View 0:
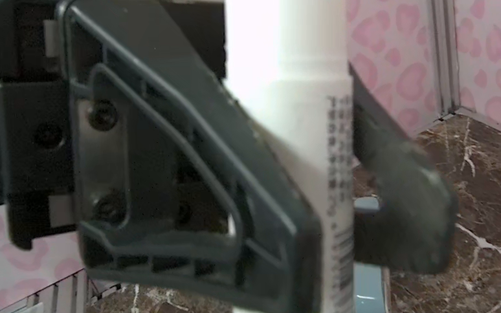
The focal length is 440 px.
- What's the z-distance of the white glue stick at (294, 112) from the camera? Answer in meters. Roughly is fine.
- 0.07 m.
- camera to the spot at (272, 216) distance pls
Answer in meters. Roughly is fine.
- 0.06 m.
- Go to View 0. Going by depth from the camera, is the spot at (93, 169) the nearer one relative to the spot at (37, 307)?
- Yes.
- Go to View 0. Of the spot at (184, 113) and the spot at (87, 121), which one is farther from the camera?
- The spot at (87, 121).
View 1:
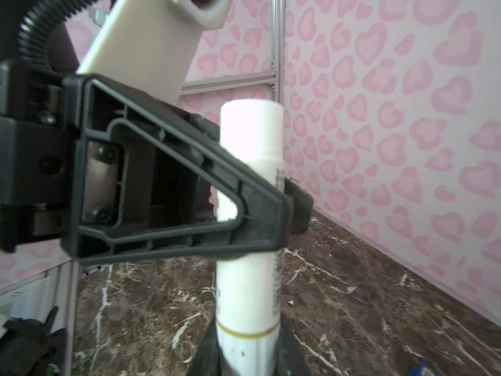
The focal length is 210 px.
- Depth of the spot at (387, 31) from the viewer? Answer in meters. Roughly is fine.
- 0.46 m.
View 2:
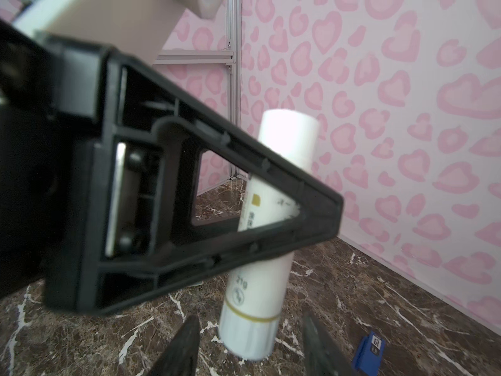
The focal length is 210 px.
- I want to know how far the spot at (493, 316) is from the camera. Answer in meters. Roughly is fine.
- 0.43 m.
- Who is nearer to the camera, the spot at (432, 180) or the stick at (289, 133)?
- The stick at (289, 133).
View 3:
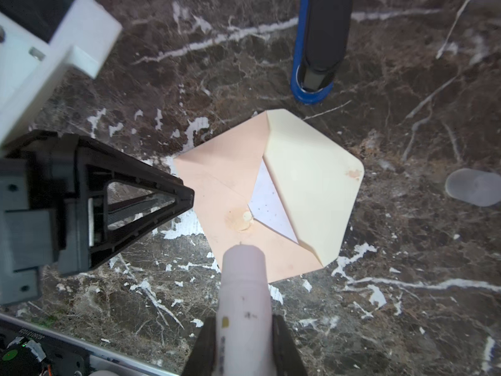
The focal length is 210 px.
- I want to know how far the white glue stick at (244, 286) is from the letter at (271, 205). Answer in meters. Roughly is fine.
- 0.13 m.
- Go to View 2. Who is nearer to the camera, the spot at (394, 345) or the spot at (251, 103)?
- The spot at (394, 345).
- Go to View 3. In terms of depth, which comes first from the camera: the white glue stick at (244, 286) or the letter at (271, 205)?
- The white glue stick.
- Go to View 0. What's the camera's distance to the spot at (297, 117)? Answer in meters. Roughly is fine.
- 0.07 m.
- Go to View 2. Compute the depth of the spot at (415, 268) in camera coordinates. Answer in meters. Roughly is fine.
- 0.51 m.
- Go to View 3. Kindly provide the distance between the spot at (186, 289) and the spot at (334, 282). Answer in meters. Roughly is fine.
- 0.18 m.
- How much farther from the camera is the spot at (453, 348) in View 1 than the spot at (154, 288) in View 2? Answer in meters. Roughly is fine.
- 0.32 m.
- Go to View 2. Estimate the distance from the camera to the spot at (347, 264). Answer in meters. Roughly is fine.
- 0.52 m.
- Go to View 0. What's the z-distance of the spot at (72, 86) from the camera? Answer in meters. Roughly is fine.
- 0.11 m.
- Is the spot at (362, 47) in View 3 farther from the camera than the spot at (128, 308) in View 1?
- No.
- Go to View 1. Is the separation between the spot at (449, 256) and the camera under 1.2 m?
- Yes.
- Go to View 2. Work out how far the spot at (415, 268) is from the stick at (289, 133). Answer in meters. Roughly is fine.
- 0.61 m.
